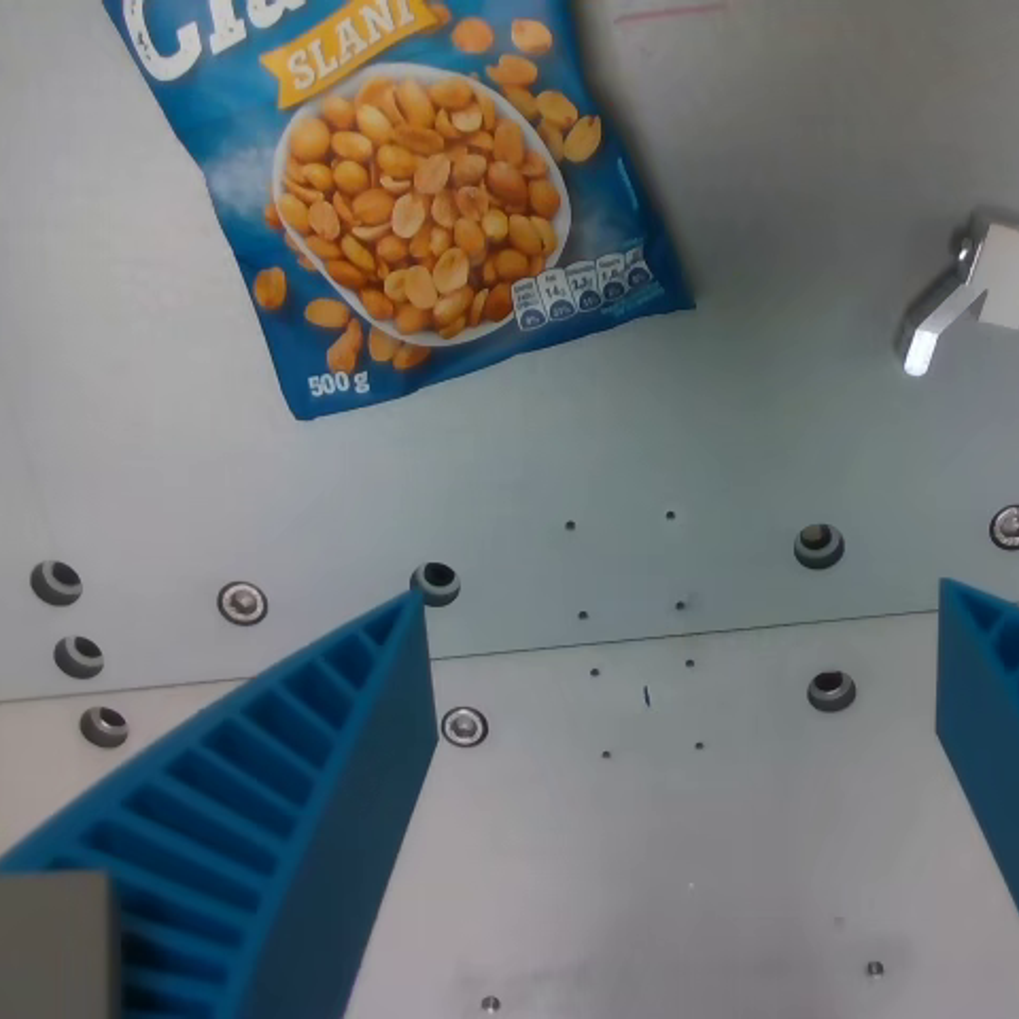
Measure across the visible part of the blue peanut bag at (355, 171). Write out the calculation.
Physical span ≈ 9.9 cm
Opposite edges: (223, 228), (580, 76)
Apparent span = sqrt((580 - 223)^2 + (228 - 76)^2) = 388 px
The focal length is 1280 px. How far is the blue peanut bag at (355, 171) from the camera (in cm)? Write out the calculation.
Depth = focal length * physical span / apparent span = 1280 * 9.9 / 388 = 32.7 cm
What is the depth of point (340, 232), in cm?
32.5
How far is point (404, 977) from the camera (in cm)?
43.0
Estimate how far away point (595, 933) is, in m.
0.42
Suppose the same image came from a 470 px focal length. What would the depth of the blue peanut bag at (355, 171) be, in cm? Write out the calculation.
Depth = focal length * physical span / apparent span = 470 * 9.9 / 388 = 12.0 cm
